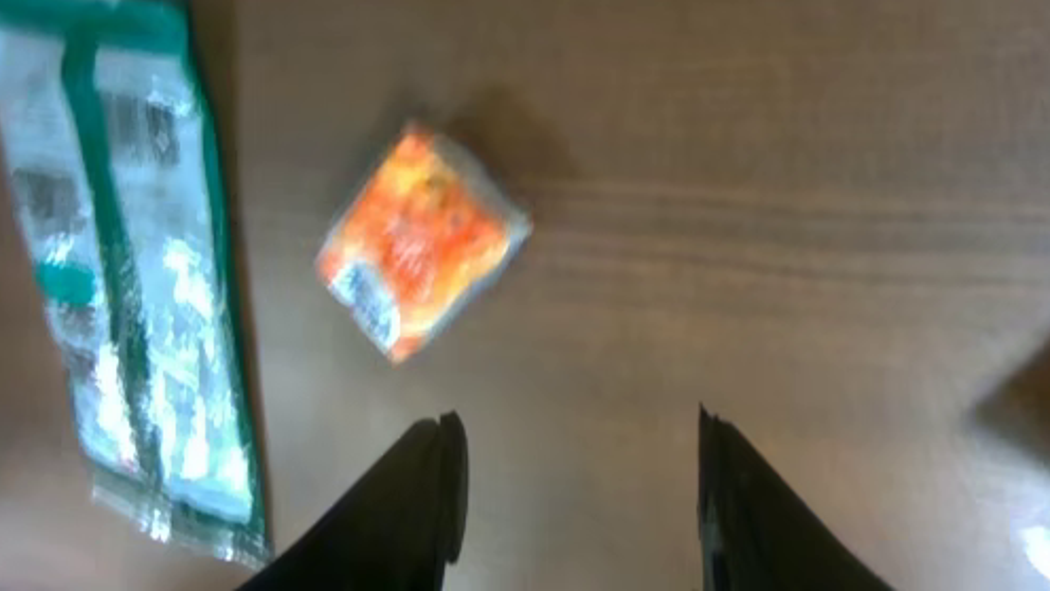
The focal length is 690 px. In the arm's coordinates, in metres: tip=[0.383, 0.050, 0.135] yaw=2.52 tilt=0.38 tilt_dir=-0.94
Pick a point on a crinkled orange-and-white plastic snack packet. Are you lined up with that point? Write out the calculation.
Crinkled orange-and-white plastic snack packet: at (426, 238)
Spot straight below the gripper: (724, 190)
Offset right in the picture ~ -0.097 m
Offset up in the picture ~ -0.023 m
Picture right, in the arm's axes = (cos(yaw), sin(yaw)) = (cos(2.52), sin(2.52)) = (-0.813, 0.582)
Picture up, in the arm's axes = (-sin(yaw), cos(yaw)) = (-0.582, -0.813)
Move = offset right * picture right + offset up * picture up = -0.097 * (-0.813, 0.582) + (-0.023) * (-0.582, -0.813) = (0.092, -0.038) m
Goal = tip + move = (0.383, 0.050) + (0.092, -0.038) = (0.475, 0.012) m
Distance to move = sqrt(0.092**2 + (-0.038)**2) = 0.100 m
Lined up (within 0.02 m)? 0.100 >= 0.02, so no
